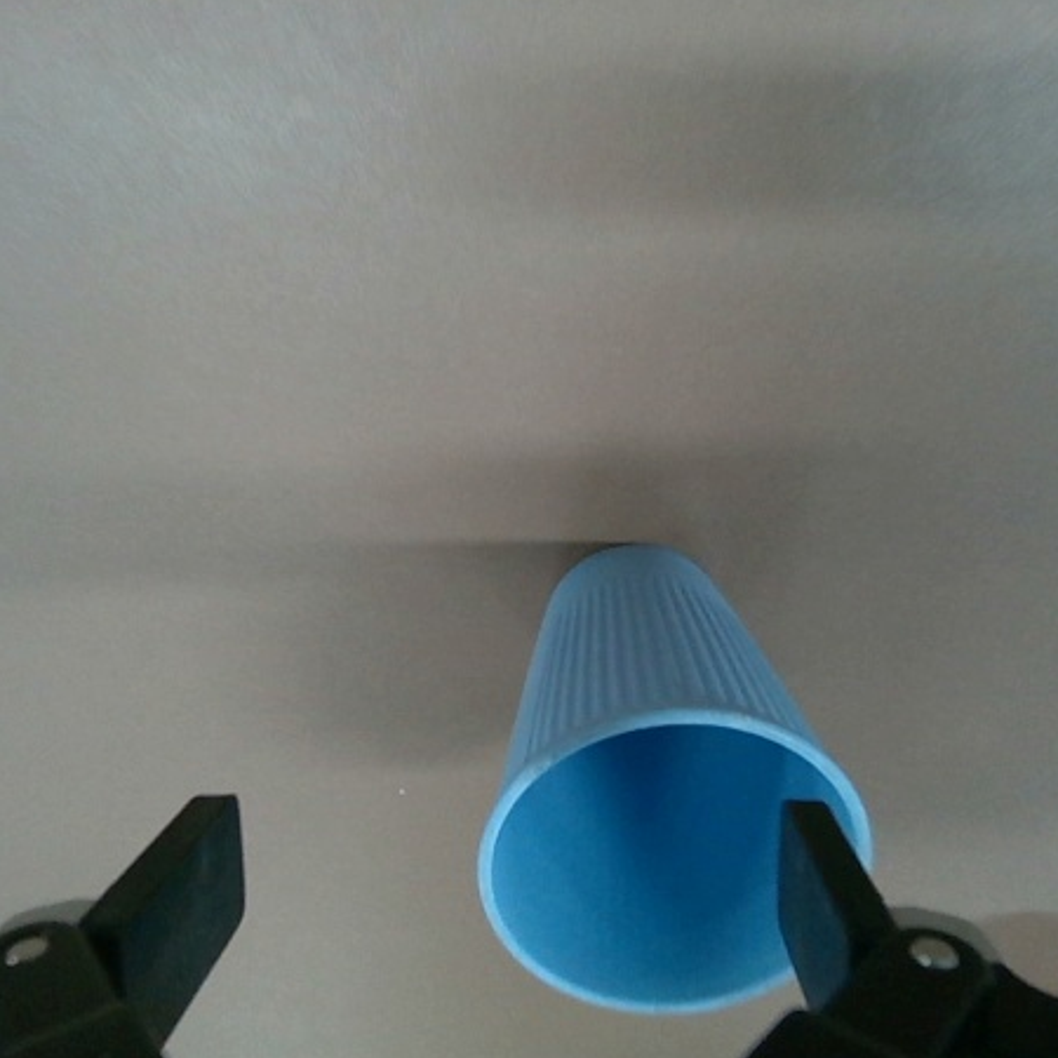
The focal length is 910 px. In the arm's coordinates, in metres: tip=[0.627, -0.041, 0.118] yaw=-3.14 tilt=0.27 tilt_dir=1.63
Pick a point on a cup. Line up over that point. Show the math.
Cup: at (668, 795)
Spot straight below the gripper: (512, 796)
Gap right in the picture ≈ 0.040 m
Gap up in the picture ≈ -0.050 m
Picture right, in the arm's axes = (cos(yaw), sin(yaw)) = (cos(-3.14), sin(-3.14)) = (-1.000, -0.002)
Picture up, in the arm's axes = (-sin(yaw), cos(yaw)) = (0.002, -1.000)
Move = gap right × picture right + gap up × picture up = 0.040 × (-1.000, -0.002) + (-0.050) × (0.002, -1.000) = (-0.040, 0.050) m
Target = tip + move = (0.627, -0.041) + (-0.040, 0.050) = (0.587, 0.009) m
Distance to move = √((-0.040)² + 0.050²) = 0.064 m
Lined up already (within 0.02 m)? 0.064 ≥ 0.02, so no
